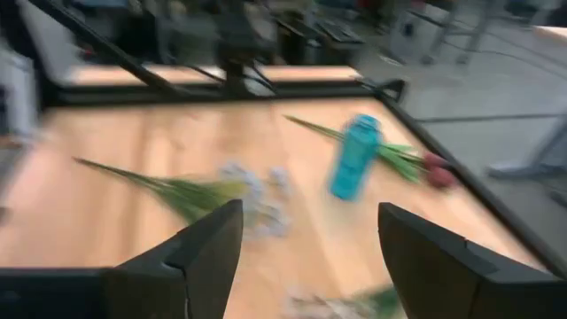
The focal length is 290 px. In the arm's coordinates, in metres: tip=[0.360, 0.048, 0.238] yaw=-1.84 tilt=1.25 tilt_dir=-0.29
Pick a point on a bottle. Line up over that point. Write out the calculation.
Bottle: at (363, 138)
Where the gripper would land: below the image
Gap right in the image ≈ 0.105 m
Gap up in the image ≈ 0.249 m
Image right, in the arm's axes = (cos(yaw), sin(yaw)) = (cos(-1.84), sin(-1.84)) = (-0.266, -0.964)
Image up, in the arm's axes = (-sin(yaw), cos(yaw)) = (0.964, -0.266)
Move = gap right · image right + gap up · image up = 0.105 · (-0.266, -0.964) + 0.249 · (0.964, -0.266) = (0.212, -0.167) m
New position = tip + move = (0.360, 0.048) + (0.212, -0.167) = (0.572, -0.119) m
Distance to move = √(0.212² + (-0.167)²) = 0.270 m
Lined up to begin with (within 0.02 m)? 0.270 ≥ 0.02, so no
